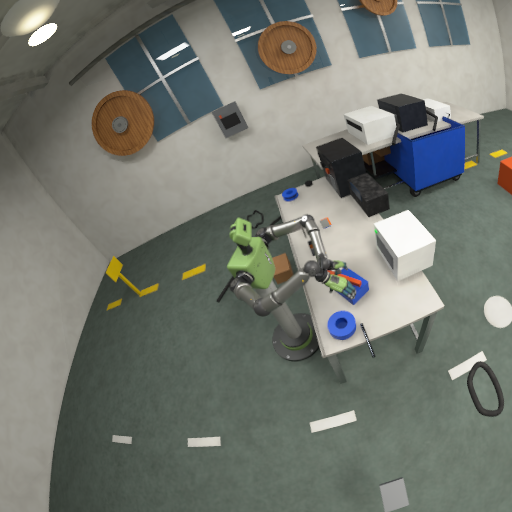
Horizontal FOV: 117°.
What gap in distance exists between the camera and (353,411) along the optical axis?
1739 millimetres

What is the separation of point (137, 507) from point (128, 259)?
5100mm

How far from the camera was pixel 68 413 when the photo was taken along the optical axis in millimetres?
2868

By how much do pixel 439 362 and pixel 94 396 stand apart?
14.893 feet

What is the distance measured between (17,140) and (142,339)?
5.293 meters

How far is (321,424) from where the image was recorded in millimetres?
1773

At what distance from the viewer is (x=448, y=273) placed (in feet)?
7.053

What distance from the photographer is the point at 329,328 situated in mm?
1466

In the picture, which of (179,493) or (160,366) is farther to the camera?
(160,366)

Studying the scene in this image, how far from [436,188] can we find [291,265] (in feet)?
8.292

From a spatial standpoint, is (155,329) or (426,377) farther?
(155,329)

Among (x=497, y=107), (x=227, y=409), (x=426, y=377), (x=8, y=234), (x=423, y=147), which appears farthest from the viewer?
(x=497, y=107)

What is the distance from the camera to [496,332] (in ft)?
4.909

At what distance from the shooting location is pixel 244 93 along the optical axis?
377.4 cm

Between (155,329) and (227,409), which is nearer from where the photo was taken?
(227,409)

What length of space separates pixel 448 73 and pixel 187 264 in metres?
6.881

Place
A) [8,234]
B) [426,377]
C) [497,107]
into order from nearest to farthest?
[426,377]
[8,234]
[497,107]

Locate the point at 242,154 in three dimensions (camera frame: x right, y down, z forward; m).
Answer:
(-0.259, -1.951, 4.562)

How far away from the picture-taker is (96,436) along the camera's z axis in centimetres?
241.1

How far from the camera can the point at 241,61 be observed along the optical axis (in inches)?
132.77

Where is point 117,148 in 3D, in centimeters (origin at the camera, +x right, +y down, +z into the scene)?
(-258.0, -200.2, 389.9)

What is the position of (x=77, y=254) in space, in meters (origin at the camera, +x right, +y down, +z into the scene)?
(-4.244, -0.036, 4.938)

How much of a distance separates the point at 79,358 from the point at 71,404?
0.985m
